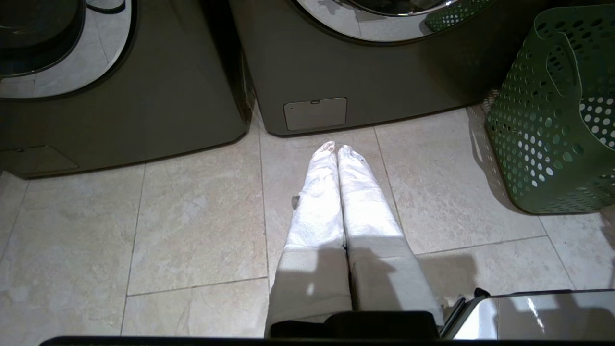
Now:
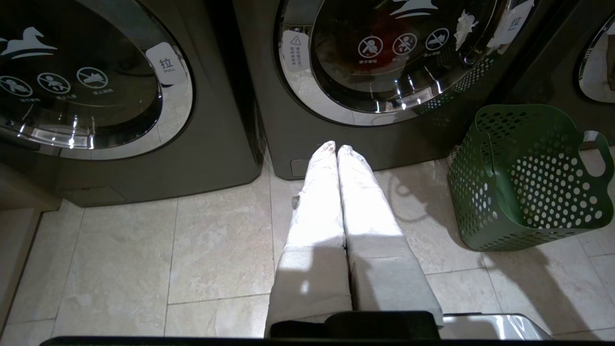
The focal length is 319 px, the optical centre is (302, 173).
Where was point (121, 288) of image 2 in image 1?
[69, 276]
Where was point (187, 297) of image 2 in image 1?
[152, 285]
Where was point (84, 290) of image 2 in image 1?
[19, 281]
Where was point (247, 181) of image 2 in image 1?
[230, 140]
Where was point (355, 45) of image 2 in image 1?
out of view
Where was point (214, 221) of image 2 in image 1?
[189, 190]
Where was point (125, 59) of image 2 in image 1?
out of view
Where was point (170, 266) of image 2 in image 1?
[132, 247]
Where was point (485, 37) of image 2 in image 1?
out of view
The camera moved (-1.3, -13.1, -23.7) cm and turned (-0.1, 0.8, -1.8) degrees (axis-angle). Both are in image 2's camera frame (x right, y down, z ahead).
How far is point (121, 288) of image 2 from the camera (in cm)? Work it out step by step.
In image 1: (69, 276)
Lens distortion: small
Without the rotation = (69, 276) rotated by (0.1, -0.8, 1.8) degrees = (59, 269)
Disparity in x = 59 - 121 = -62 px
Pixels from centre = 59 - 302 = -243 px
Depth = (focal length · move right - pixels from centre · move ahead) / disparity = (319 · (-1.3) - (-243) · (-23.7)) / (-62) = (-414.7 - 5759.1) / (-62) = -6173.8 / (-62) = 99.6 cm
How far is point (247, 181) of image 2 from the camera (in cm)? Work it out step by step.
In image 1: (230, 140)
Lens distortion: small
Without the rotation = (230, 140) rotated by (0.1, -0.8, 1.8) degrees = (226, 137)
Disparity in y = 137 - 181 = -44 px
Pixels from centre = 137 - 173 = -36 px
Depth = (focal length · move down - pixels from centre · move ahead) / disparity = (319 · (-13.1) - (-36) · (-23.7)) / (-44) = (-4178.9 - 853.2) / (-44) = -5032.1 / (-44) = 114.4 cm
